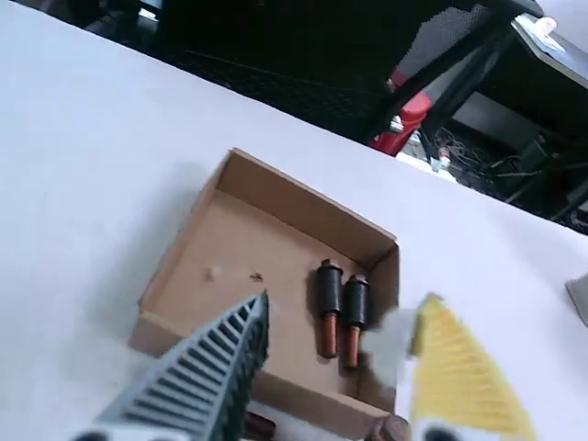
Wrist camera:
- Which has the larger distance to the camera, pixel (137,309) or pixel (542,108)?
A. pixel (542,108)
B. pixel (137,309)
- A.
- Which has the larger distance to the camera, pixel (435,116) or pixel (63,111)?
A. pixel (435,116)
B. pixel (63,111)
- A.
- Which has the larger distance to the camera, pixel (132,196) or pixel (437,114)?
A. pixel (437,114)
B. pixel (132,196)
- A.
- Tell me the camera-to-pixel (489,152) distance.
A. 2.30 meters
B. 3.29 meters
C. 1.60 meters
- A.
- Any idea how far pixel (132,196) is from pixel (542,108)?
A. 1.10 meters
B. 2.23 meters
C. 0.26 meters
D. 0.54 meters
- B.
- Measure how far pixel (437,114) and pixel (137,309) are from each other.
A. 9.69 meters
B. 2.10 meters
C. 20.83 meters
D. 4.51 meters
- B.
